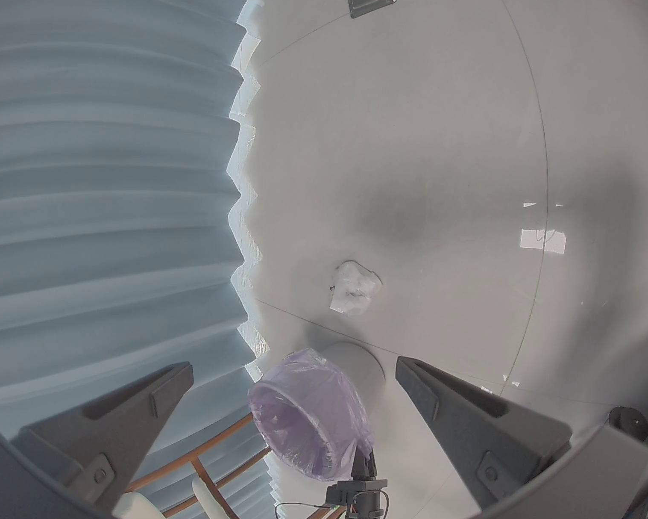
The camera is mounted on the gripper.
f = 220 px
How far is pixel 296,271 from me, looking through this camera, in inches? 23.6 inches
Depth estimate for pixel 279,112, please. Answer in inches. 21.0 inches
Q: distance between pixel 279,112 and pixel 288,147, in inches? 4.6 inches
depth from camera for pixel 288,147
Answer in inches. 21.3 inches
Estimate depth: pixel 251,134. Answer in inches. 24.3 inches
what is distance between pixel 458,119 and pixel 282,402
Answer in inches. 22.7 inches
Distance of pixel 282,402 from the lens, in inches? 13.6 inches
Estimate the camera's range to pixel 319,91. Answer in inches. 17.8 inches
